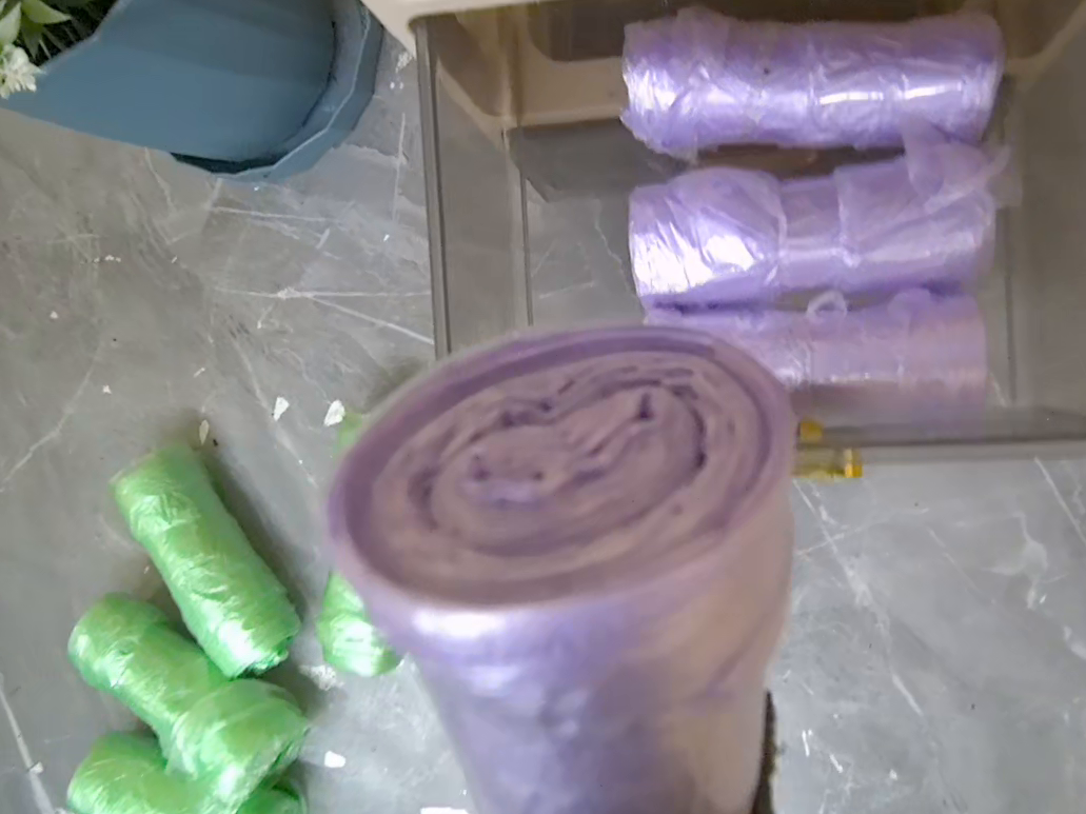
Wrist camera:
### Checking: how far is the green roll at column 231, row 598 from the lilac roll at column 813, row 85 (cm)? Leave out the unit.
32

### What is the real-world size of the green roll at column 231, row 598 at its longest (cm)? Leave out the unit.
11

### closest to cam between the lilac roll at column 813, row 85 and the green roll at column 231, row 598?
lilac roll

